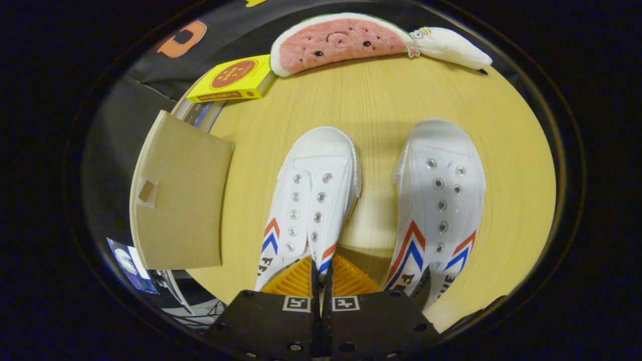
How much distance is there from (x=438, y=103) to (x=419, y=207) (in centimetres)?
18.4

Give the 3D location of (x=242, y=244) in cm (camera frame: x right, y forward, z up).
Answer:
(-12.8, 20.9, -10.6)

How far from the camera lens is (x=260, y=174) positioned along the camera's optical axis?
22.6cm

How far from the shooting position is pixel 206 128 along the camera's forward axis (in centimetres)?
32.4

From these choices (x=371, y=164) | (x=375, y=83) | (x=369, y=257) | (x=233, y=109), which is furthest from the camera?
(x=233, y=109)

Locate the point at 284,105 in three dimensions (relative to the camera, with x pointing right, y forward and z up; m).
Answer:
(-0.075, 0.252, 0.164)

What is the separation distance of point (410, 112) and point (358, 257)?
214 mm

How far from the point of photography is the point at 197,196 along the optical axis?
191mm

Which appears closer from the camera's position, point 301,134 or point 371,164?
point 371,164

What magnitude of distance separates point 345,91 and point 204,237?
35.5cm

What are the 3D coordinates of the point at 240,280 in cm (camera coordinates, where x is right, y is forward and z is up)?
(-14.6, 19.9, -18.8)

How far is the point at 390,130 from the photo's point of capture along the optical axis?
0.174 m

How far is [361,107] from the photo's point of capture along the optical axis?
19.7 centimetres

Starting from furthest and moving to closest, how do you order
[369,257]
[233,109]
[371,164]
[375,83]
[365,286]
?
1. [233,109]
2. [375,83]
3. [371,164]
4. [369,257]
5. [365,286]

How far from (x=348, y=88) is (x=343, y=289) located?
287 mm

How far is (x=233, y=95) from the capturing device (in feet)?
0.863

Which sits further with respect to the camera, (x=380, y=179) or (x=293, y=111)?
(x=293, y=111)

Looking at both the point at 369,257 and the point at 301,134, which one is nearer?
the point at 369,257

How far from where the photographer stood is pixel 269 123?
0.824ft

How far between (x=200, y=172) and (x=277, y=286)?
0.729 feet

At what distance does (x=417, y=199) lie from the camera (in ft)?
0.354

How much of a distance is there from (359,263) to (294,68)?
379mm

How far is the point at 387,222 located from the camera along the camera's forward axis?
0.501 ft
